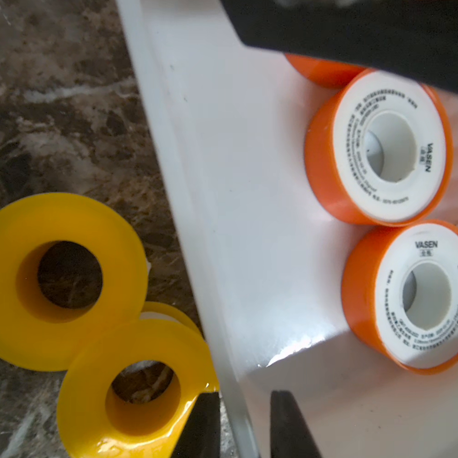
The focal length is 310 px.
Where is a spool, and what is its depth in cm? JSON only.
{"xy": [435, 313], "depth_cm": 16.1}
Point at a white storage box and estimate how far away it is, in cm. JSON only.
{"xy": [420, 441], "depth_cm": 13.0}
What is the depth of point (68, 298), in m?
0.129
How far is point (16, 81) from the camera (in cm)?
12.5
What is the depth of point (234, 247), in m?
0.149
